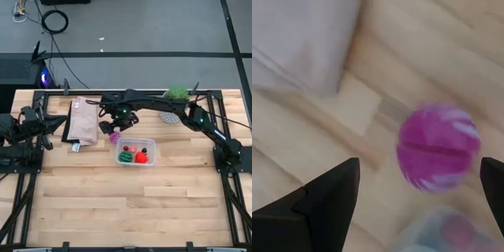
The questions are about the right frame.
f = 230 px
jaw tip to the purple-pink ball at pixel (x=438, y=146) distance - 0.02 m
